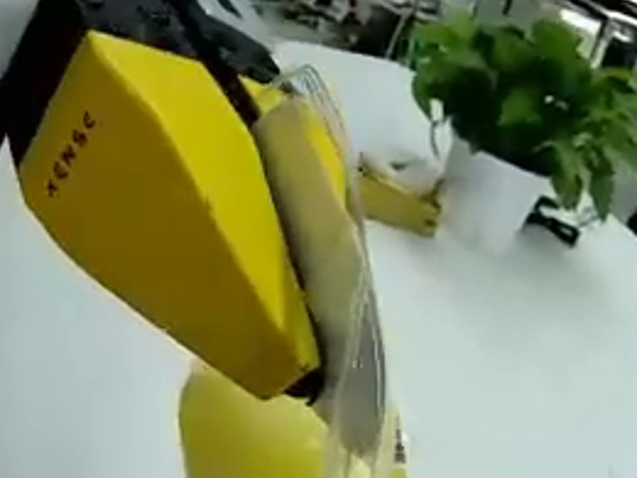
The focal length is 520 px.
**Give me the depth of the surface at 572,466. Tell me briefly.**
39.3 centimetres or so.

**How far does the surface at 184,52 lie from the point of view of this shot? Tell me briefly.**
That's 7.2 centimetres.

**Is the surface at 361,116 more in the foreground than the surface at 236,47? (Y/N)**
N

**So how far away from us is the surface at 123,457 in this picture? Tell me briefly.**
The depth is 30.4 centimetres.

**Which one is closer to the lens, the surface at 557,148 or the surface at 554,388, in this image? Tell me briefly.**
The surface at 554,388 is nearer.

**need distance the surface at 361,116 to the surface at 557,148
Tell me briefly.**
The distance is about 55.1 centimetres.

